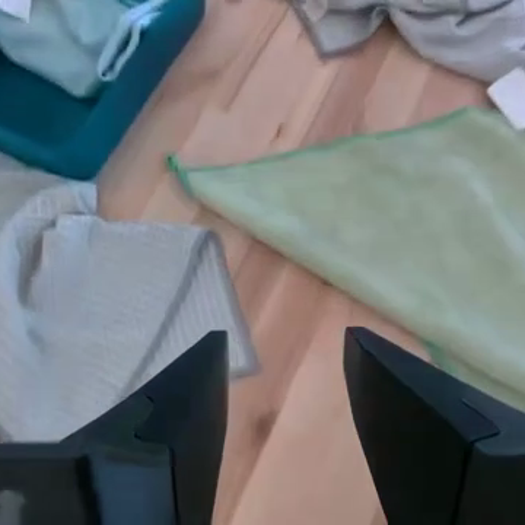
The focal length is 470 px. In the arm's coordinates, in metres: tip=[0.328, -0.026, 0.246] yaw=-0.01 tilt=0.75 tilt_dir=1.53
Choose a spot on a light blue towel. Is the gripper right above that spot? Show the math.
Light blue towel: pixel (69, 44)
Where the gripper would land: (245, 429)
Gap right in the image ≈ -0.166 m
Gap up in the image ≈ 0.338 m
Image right, in the arm's axes = (cos(yaw), sin(yaw)) = (cos(-0.01), sin(-0.01)) = (1.000, -0.010)
Image up, in the arm's axes = (-sin(yaw), cos(yaw)) = (0.010, 1.000)
Move = gap right * image right + gap up * image up = -0.166 * (1.000, -0.010) + 0.338 * (0.010, 1.000) = (-0.163, 0.340) m
Goal = tip + move = (0.328, -0.026) + (-0.163, 0.340) = (0.165, 0.314) m
Length of the move = sqrt((-0.163)^2 + 0.340^2) = 0.377 m
Lined up (within 0.02 m)? 0.377 >= 0.02, so no
